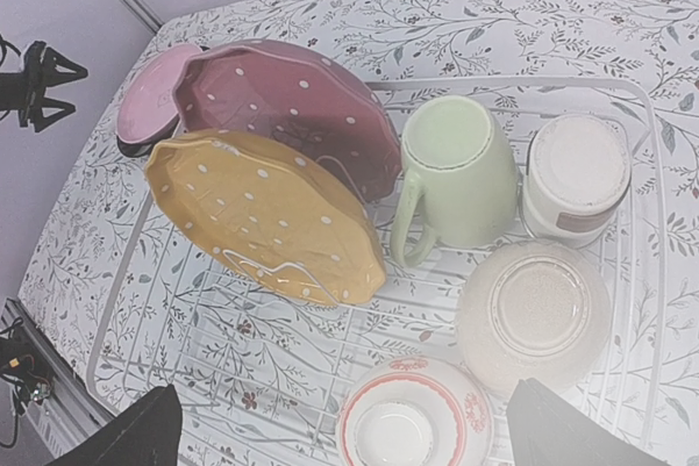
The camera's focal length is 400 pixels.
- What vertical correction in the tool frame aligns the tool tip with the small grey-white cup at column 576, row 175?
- up 2.0cm
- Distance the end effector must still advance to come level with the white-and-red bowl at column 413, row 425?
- 6.7cm
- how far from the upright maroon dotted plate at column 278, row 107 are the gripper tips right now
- 24.1cm
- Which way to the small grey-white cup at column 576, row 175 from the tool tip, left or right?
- right
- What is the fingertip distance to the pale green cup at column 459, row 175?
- 15.7cm
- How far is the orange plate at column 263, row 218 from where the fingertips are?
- 19.4cm
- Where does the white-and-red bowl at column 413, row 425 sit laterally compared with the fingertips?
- right 4.1cm
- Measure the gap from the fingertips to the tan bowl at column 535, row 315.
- 15.3cm
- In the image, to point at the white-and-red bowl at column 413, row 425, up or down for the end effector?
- down
